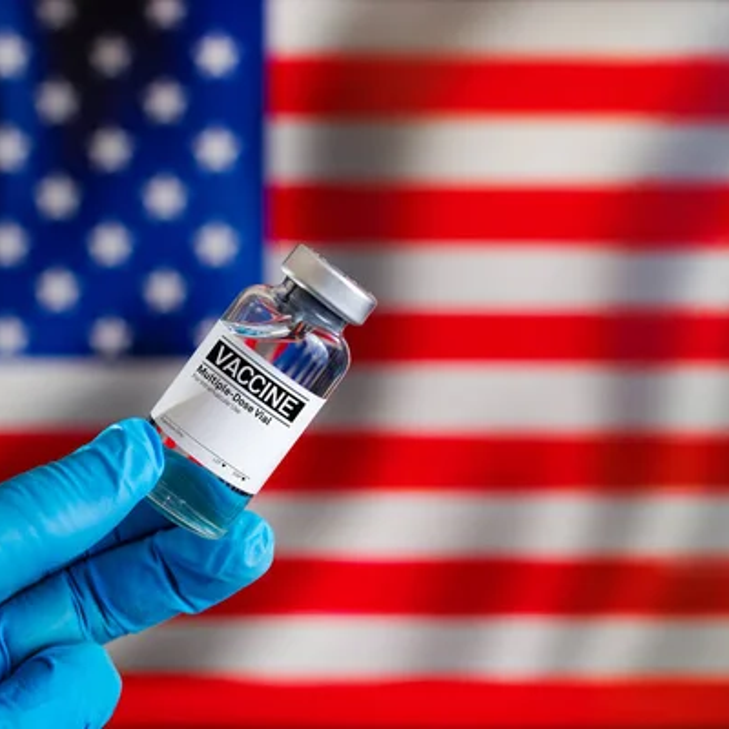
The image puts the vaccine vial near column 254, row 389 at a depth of 25.2 centimetres.
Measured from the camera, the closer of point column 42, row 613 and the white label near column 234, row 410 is the white label near column 234, row 410.
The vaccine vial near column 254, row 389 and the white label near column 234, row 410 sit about 0.6 centimetres from each other.
